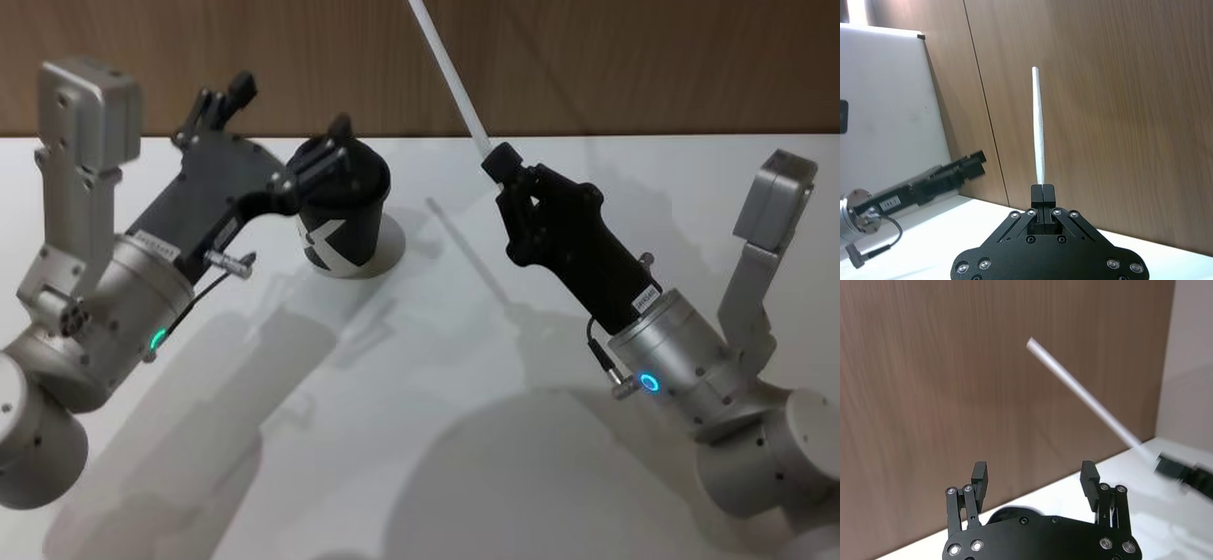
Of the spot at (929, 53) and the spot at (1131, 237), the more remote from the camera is the spot at (929, 53).
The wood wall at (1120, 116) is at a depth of 38.0 cm.
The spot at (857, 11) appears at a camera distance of 95.1 cm.
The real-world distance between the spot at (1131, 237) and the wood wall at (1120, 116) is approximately 22.5 cm.
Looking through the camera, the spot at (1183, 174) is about 33.1 cm away.
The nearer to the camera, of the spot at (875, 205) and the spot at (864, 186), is the spot at (875, 205).
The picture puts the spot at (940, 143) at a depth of 85.4 cm.
